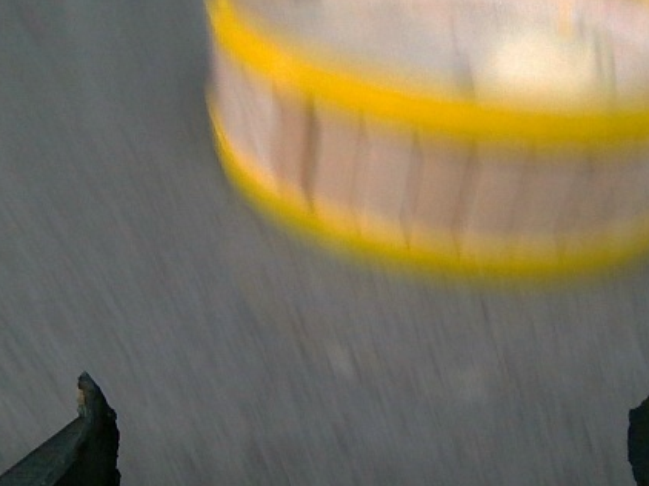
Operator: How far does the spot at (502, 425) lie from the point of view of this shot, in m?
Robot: I'd say 0.185m.
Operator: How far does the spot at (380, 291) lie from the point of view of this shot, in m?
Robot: I'd say 0.230m.
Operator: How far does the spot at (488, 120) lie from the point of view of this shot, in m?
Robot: I'd say 0.198m.
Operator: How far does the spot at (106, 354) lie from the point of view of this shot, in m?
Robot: I'd say 0.200m.
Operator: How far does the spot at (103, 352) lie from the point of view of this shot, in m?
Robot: I'd say 0.201m.
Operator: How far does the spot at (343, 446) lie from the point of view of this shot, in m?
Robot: I'd say 0.174m.
